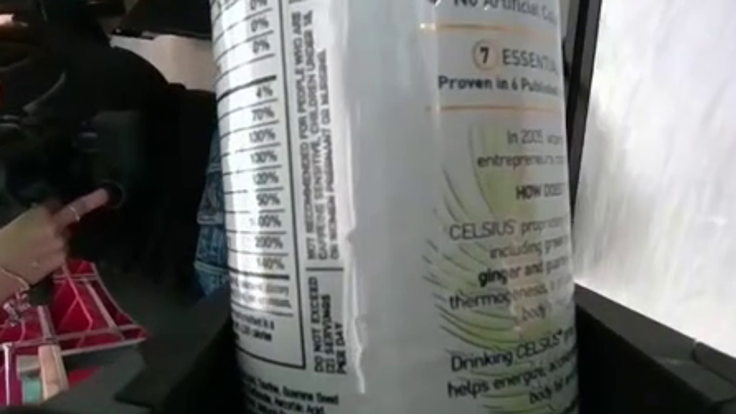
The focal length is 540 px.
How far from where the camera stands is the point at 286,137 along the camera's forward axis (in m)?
0.069

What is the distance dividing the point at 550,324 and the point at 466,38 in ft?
0.128

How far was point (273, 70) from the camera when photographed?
6.9 cm

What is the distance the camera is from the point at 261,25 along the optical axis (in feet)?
0.229

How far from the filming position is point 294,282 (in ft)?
0.224

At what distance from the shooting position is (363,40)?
0.065 metres

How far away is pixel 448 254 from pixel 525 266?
1.2cm

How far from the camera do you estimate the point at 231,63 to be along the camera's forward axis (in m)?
0.074

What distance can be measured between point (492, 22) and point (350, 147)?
24mm

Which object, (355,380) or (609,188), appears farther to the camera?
(609,188)

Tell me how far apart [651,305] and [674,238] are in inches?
1.57

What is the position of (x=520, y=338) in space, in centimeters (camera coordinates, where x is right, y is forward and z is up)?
(2.0, 6.8, -1.7)

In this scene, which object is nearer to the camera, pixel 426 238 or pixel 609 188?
pixel 426 238

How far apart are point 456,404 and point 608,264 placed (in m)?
0.278

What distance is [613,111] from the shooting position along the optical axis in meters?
0.305

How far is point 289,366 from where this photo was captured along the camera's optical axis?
0.069 metres

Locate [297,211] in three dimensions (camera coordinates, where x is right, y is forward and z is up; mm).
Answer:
(-9, 68, -1)

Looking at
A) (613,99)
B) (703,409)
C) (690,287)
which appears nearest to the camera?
(703,409)

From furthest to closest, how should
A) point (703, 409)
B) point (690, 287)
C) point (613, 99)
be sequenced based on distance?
point (613, 99), point (690, 287), point (703, 409)

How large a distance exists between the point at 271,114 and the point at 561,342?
5.0 cm

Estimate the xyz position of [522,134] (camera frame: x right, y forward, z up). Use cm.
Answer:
(2.0, 6.9, 0.9)

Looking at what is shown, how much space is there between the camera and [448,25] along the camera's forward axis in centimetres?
6.5
